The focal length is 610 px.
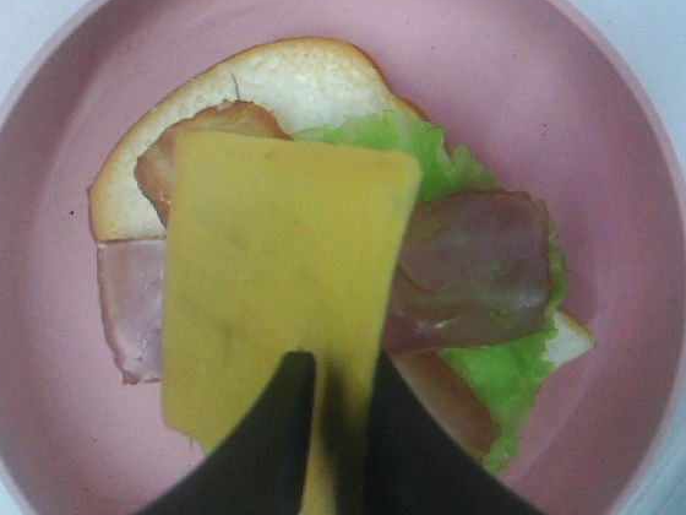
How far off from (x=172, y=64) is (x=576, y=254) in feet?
0.452

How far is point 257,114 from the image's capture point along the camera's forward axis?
15.7 centimetres

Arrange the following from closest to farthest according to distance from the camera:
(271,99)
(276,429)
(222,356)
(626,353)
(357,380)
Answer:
(276,429), (357,380), (222,356), (271,99), (626,353)

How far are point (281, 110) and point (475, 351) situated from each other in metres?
0.088

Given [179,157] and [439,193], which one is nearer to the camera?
[179,157]

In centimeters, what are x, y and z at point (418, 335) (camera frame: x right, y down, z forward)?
(2.1, 2.2, 17.3)

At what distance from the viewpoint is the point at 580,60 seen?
17.3 cm

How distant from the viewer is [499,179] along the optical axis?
19.4 centimetres

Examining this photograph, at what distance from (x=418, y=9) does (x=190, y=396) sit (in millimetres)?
127

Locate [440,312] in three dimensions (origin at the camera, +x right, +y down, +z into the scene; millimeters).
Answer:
(27, 15, 171)

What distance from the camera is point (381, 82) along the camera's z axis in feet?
0.563

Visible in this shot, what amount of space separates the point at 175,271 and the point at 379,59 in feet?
0.291

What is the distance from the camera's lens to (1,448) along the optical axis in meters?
0.167

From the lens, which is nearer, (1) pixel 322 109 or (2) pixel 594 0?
(1) pixel 322 109

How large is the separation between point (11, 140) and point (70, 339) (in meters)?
0.060

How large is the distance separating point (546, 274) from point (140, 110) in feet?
0.417

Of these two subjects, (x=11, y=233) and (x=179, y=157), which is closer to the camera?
(x=179, y=157)

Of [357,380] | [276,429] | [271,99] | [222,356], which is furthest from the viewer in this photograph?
[271,99]

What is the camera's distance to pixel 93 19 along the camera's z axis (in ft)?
0.517

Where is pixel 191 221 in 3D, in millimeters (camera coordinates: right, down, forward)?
(-36, -9, 146)

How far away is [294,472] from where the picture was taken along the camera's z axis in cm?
8.7

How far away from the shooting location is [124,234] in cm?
16.7

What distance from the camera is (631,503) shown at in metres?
0.215
